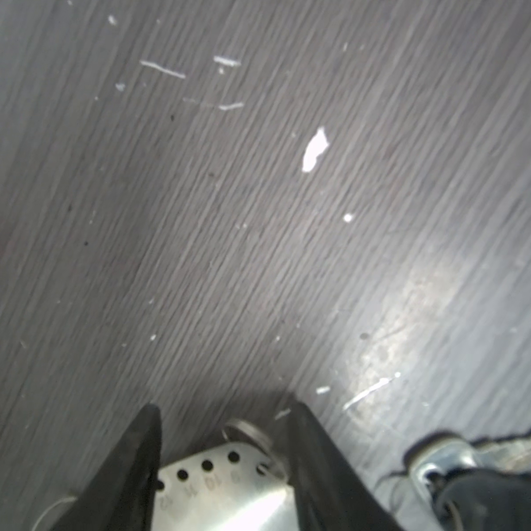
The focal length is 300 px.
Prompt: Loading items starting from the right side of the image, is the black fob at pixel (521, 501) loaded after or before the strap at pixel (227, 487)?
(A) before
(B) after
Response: A

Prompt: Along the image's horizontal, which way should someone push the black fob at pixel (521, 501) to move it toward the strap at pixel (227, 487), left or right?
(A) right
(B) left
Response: B

